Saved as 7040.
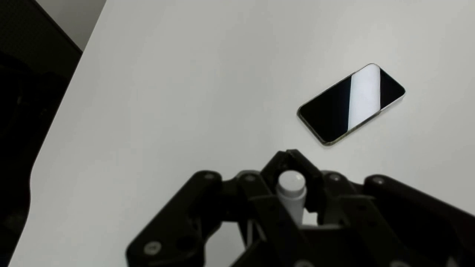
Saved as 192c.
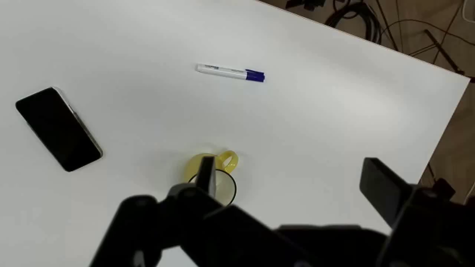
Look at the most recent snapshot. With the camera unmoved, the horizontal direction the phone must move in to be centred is right.
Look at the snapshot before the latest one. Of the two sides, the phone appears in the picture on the right.
